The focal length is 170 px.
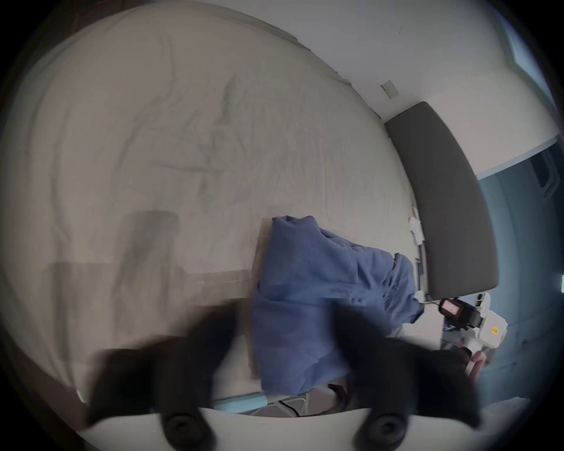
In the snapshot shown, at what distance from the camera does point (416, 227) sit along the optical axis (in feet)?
2.011

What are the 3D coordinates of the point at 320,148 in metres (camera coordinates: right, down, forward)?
(0.053, -0.108, 0.210)

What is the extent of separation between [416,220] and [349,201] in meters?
0.676

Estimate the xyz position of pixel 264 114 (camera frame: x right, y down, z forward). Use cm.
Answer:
(-1.9, -12.1, 15.3)

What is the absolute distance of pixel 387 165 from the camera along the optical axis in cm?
52.2

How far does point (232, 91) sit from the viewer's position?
131mm

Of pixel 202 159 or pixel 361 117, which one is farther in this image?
pixel 361 117

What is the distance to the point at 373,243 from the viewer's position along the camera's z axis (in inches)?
10.33

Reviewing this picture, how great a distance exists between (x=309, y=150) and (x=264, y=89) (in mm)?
102

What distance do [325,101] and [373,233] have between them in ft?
0.945

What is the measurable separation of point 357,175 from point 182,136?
27.8 cm

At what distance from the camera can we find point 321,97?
276 millimetres

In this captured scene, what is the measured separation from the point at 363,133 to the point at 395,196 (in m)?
0.234

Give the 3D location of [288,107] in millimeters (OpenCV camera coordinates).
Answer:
(7, -157, 185)

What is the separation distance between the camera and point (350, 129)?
1.084 feet

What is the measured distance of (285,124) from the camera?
17.2 cm

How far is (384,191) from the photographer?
390 mm

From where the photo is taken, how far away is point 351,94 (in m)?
0.535
